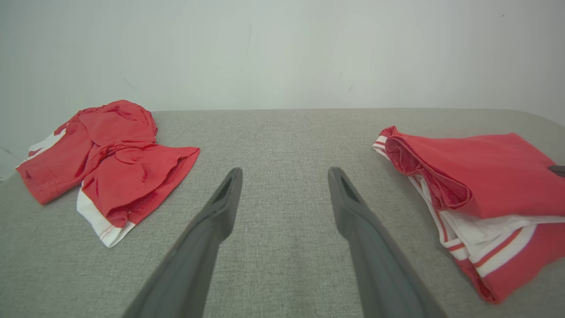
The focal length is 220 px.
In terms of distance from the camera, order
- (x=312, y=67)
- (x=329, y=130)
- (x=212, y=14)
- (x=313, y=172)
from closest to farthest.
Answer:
1. (x=313, y=172)
2. (x=329, y=130)
3. (x=212, y=14)
4. (x=312, y=67)

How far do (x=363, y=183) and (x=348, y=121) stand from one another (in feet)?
0.566

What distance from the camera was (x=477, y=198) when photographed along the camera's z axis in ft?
0.559

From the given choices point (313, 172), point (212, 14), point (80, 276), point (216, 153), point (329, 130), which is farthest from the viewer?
point (212, 14)

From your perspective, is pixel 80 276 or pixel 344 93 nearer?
pixel 80 276

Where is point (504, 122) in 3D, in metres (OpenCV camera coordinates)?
(0.427, -0.091, 0.392)

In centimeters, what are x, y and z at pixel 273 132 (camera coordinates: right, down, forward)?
(-1.4, -5.7, 32.8)

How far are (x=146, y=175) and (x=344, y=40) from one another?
0.516 metres

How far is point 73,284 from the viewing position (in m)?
0.157

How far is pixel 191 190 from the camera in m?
0.226

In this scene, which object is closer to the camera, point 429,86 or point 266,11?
point 266,11

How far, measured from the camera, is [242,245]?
0.180m

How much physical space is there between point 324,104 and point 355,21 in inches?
7.94

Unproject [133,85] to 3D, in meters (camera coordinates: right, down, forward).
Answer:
(-0.382, -0.215, 0.532)

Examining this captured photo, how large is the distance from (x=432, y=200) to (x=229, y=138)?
0.843ft

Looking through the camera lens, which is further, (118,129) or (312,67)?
(312,67)

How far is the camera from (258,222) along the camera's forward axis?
0.645 feet

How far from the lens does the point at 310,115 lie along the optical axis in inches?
15.59

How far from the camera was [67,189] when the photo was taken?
22.6 cm

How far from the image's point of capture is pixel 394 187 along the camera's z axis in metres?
0.232

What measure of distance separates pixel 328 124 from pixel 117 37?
52.3cm

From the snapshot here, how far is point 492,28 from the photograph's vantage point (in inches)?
20.04

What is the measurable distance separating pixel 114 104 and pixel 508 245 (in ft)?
1.839
